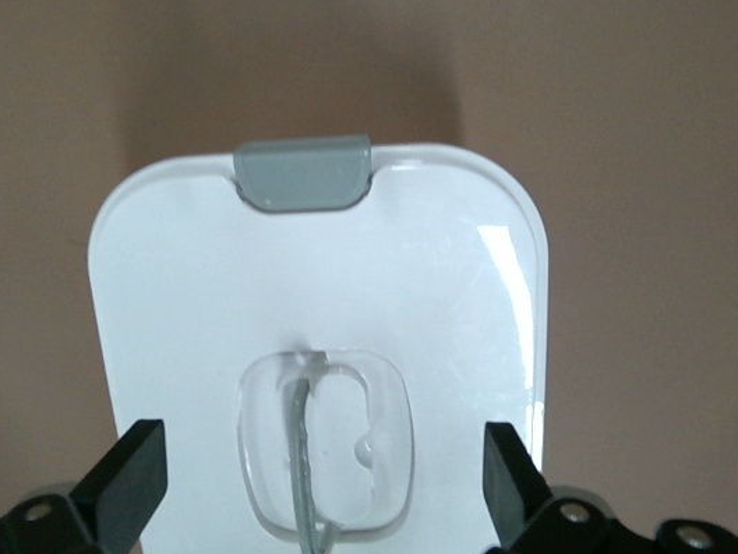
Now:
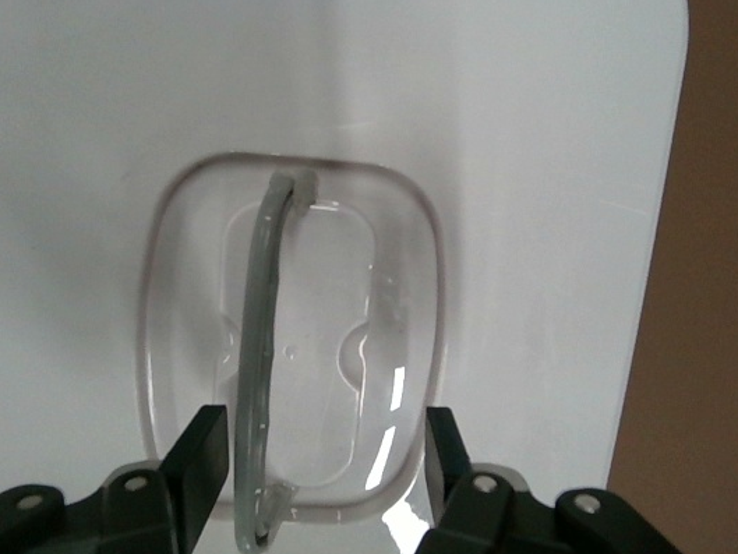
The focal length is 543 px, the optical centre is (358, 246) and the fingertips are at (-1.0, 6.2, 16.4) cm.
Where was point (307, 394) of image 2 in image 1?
[339, 474]
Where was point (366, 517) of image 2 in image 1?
[385, 537]
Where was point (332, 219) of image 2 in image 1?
[339, 377]
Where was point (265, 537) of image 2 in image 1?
out of view
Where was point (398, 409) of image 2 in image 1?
[396, 476]
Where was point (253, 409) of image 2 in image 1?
[300, 483]
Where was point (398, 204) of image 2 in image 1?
[378, 364]
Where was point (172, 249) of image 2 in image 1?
[250, 408]
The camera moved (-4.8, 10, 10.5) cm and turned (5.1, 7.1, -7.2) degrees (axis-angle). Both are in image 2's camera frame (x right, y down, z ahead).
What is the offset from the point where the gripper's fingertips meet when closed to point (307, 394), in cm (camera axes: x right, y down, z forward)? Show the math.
In image 1: (339, 474)
Lens distortion: small
Without the rotation = (339, 474) rotated by (-5.1, -7.1, 7.2) degrees = (235, 528)
Shift in y = 528 - 394 = 134 px
Pixels from centre = 528 - 246 = 282 px
Depth = (focal length · move down - pixels from centre · move ahead) / shift = (543 · 10 - 282 · 10.5) / 134 = (5430 - 2961) / 134 = 2469 / 134 = 18.4 cm
Right of the camera = (x - centre x) · depth / focal length = (307 - 358) · 18.4 / 543 = -1.7 cm
Down from the camera = (y - centre y) · depth / focal length = (394 - 246) · 18.4 / 543 = 5.0 cm
Offset = (right, down, depth) - fingertips = (-1.7, 5.0, 18.4) - (-1.0, 6.2, 16.4) = (-0.7, -1.2, 2.0) cm
Between the fingers? no
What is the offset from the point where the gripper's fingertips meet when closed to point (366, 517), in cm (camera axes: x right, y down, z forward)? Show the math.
In image 1: (385, 537)
Lens distortion: small
Without the rotation = (385, 537) rotated by (-5.1, -7.1, 7.2) degrees = (275, 601)
Shift in x = 275 - 366 = -91 px
Pixels from centre = 275 - 358 = -83 px
Depth = (focal length · move right - pixels from centre · move ahead) / shift = (543 · (-4.8) - (-83) · 10.5) / (-91) = (-2606.4 - (-871.5)) / (-91) = -1734.9 / (-91) = 19.1 cm
Right of the camera = (x - centre x) · depth / focal length = (366 - 358) · 19.1 / 543 = 0.3 cm
Down from the camera = (y - centre y) · depth / focal length = (517 - 246) · 19.1 / 543 = 9.5 cm
Offset = (right, down, depth) - fingertips = (0.3, 9.5, 19.1) - (-1.0, 6.2, 16.4) = (1.3, 3.3, 2.7) cm
Between the fingers? no
